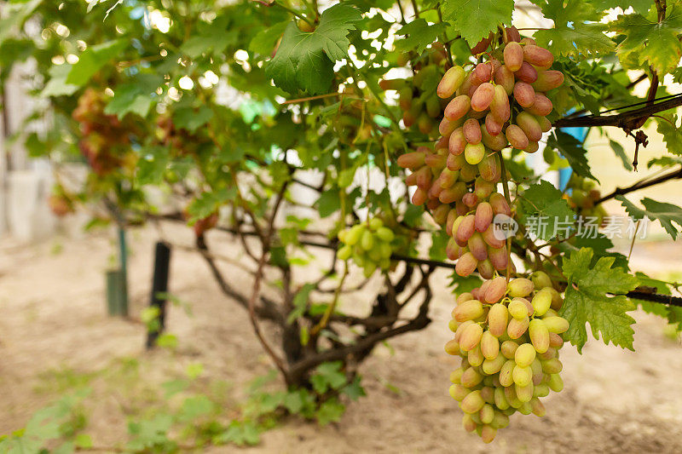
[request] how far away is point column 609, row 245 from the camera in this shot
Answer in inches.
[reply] 30.1
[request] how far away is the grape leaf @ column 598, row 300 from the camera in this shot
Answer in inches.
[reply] 25.4
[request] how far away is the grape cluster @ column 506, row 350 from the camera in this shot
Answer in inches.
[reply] 24.6
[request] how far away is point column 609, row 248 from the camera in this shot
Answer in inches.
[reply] 30.0
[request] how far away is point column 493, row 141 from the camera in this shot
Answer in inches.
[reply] 24.3
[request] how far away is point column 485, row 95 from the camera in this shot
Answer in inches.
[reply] 23.2
